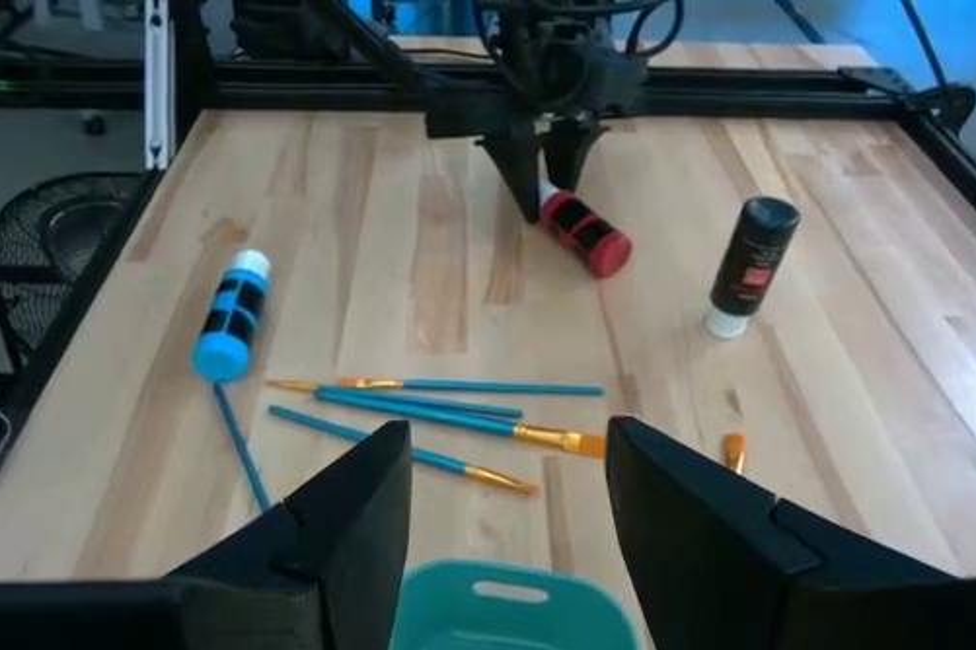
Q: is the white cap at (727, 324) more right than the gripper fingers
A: yes
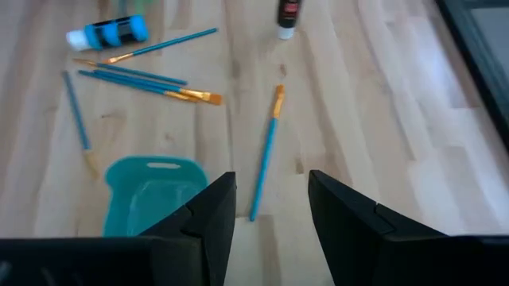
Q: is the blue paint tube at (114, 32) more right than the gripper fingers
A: no
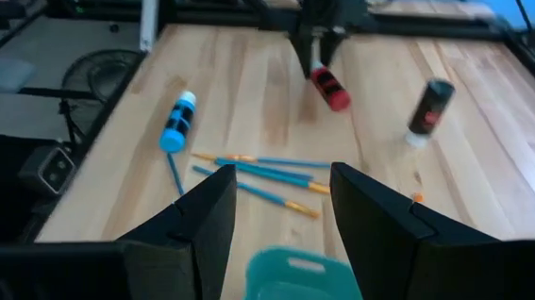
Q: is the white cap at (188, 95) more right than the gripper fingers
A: no
